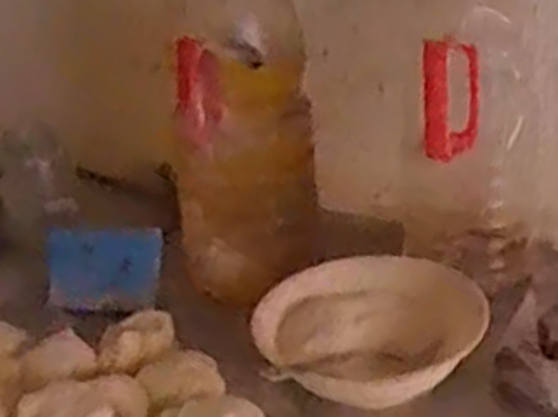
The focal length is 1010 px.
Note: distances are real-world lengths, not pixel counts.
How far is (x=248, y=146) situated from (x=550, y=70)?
26.4cm

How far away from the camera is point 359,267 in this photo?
793 mm

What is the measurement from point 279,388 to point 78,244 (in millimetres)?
237

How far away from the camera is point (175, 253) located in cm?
87.3

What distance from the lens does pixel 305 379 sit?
0.68m

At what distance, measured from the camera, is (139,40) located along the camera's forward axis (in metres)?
1.27

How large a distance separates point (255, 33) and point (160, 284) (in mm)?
240

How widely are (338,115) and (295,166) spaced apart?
5.93 inches

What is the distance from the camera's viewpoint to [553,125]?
864 mm

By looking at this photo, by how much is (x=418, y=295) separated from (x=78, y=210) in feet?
1.20

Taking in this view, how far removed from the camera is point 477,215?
0.85 m

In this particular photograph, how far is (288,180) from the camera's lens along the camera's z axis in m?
0.85

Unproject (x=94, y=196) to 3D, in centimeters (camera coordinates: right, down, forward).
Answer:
(-17.6, -1.1, 97.5)

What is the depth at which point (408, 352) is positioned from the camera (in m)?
0.73

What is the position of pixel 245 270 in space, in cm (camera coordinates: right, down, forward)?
(-2.8, 5.3, 85.5)

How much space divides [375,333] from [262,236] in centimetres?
15.6

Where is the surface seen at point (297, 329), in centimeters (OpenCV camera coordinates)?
(1.4, 9.2, 76.3)

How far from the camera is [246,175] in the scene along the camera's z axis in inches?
32.81
